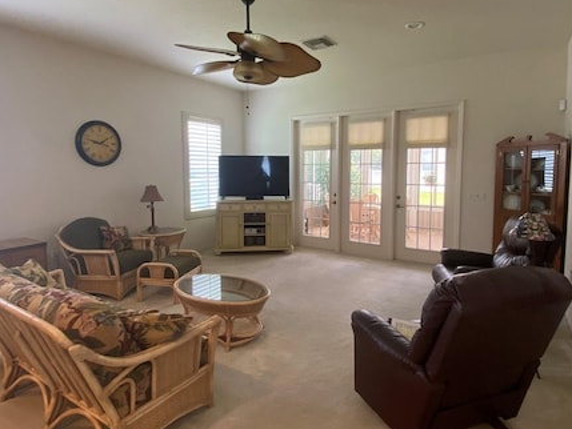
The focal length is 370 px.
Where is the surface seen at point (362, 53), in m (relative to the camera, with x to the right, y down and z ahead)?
(0.96, -2.03, 4.45)

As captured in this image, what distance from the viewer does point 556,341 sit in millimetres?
3039

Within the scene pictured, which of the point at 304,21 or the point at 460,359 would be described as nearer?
the point at 460,359

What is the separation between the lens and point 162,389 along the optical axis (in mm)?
1988

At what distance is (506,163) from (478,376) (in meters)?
3.50

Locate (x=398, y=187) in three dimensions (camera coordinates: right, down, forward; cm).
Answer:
(170, -43, 545)

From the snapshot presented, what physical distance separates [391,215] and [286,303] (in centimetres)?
246

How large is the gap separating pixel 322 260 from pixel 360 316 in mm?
3365

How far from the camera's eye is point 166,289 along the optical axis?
172 inches

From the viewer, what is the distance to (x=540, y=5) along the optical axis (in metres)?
3.06

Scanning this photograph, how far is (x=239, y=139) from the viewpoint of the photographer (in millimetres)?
6769

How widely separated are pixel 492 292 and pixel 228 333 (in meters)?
2.04

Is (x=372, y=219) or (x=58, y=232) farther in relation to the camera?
(x=372, y=219)

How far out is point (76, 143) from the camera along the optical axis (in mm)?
4383

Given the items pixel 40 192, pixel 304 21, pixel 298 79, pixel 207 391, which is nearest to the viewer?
pixel 207 391

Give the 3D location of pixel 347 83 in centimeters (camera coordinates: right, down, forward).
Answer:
(98, -209, 562)

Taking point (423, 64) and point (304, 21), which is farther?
point (423, 64)

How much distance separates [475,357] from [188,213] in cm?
491

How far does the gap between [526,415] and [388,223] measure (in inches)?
139

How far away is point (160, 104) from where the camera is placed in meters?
5.30

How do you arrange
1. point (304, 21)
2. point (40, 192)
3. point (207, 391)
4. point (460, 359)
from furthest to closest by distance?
point (40, 192)
point (304, 21)
point (207, 391)
point (460, 359)

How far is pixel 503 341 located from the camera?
5.36ft

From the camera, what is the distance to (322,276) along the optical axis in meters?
4.80
